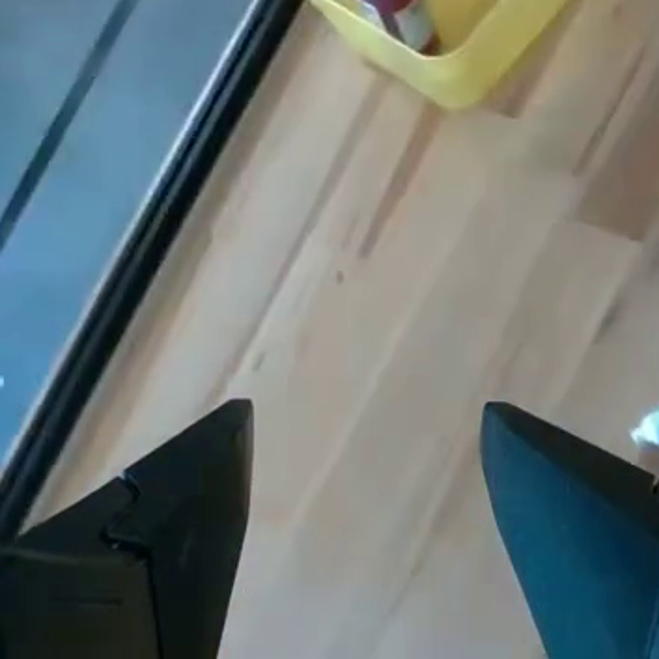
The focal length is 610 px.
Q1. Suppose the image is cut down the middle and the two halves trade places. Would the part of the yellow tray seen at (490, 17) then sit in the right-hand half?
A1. No.

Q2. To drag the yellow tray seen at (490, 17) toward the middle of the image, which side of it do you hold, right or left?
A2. Left.

